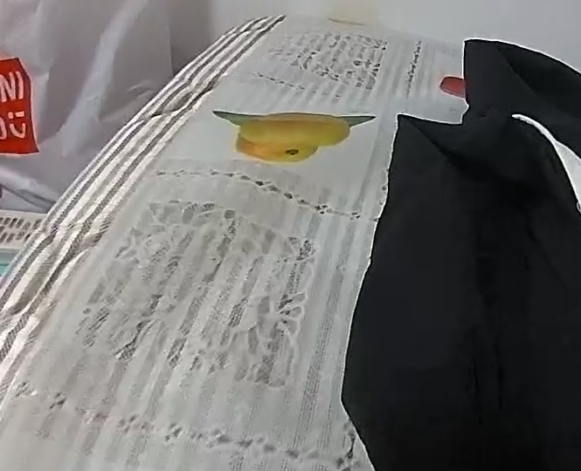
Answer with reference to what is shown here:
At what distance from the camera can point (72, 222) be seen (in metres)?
0.221

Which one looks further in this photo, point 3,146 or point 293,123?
point 3,146

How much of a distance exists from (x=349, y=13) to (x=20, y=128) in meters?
0.293

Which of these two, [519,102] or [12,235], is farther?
[12,235]

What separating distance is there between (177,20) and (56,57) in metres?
0.136

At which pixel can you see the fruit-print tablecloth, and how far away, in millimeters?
(182, 322), 180 millimeters

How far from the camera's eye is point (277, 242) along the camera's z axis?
8.42 inches

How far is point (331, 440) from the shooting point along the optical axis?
14.9cm

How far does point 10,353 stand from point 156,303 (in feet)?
0.187

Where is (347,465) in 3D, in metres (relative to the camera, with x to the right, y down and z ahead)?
(0.015, 0.065, 0.143)

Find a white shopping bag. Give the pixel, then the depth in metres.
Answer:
(51, 25), 0.371 metres

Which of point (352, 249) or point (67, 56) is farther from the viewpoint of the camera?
point (67, 56)

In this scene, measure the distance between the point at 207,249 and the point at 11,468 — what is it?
0.108 m

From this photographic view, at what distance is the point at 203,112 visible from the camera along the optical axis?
0.292 m

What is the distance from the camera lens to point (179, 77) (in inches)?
13.24

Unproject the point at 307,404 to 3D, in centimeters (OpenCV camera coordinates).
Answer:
(0.5, 5.1, 15.8)

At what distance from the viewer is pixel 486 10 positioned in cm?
41.4

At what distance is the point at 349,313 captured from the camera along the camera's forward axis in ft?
0.616

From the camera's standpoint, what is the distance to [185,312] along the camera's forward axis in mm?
183
